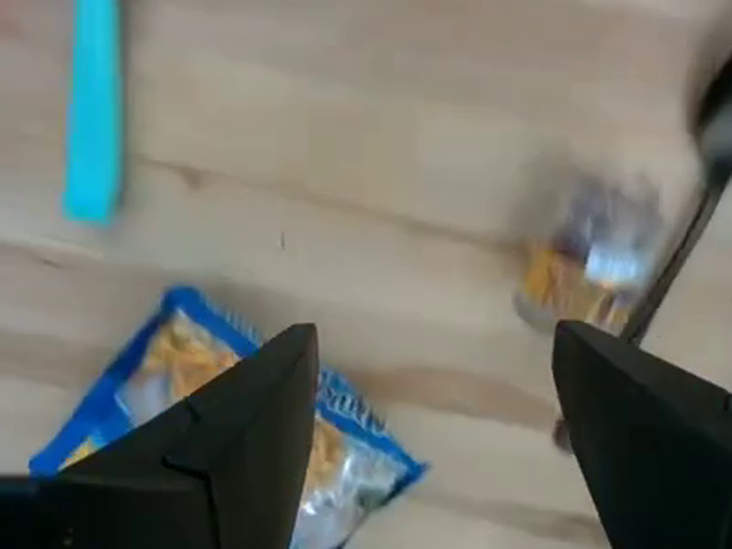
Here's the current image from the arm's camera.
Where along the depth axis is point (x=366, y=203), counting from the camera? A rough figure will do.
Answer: about 9 in
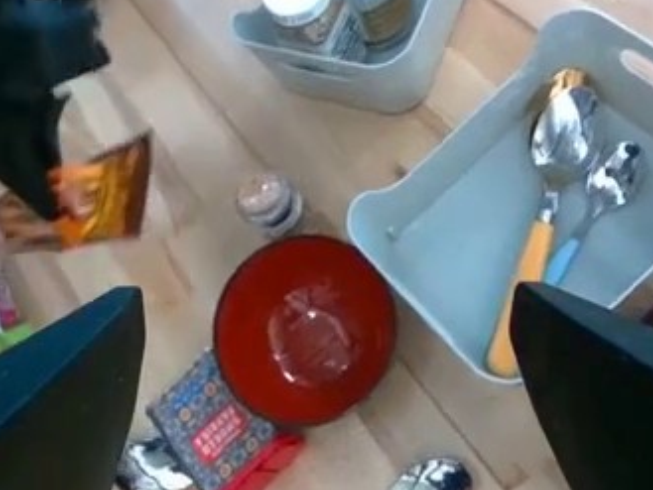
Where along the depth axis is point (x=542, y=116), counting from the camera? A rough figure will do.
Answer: about 16 in
